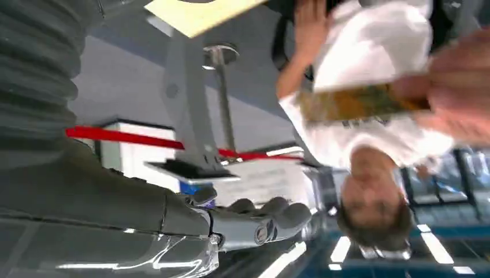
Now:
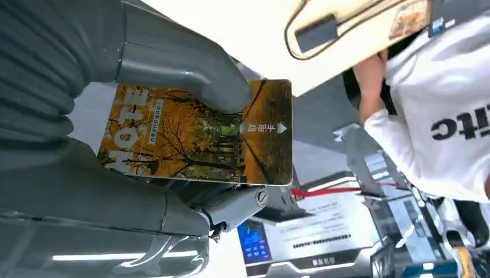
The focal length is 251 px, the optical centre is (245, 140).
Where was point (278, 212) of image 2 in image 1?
[196, 170]
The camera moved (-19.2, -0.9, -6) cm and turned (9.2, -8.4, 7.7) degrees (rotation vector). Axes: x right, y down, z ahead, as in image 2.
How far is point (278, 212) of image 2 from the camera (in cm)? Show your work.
In image 1: (196, 170)
Lens distortion: small
Without the rotation = (196, 170) rotated by (-9.2, 8.4, -7.7) degrees = (240, 215)
Disparity in x = 240 - 278 = -38 px
Pixels from centre = 240 - 245 = -5 px
Depth = (focal length · move right - pixels from centre · move ahead) / disparity = (251 · (-19.2) - (-5) · (-6)) / (-38) = (-4819.2 - 30) / (-38) = -4849.2 / (-38) = 127.6 cm
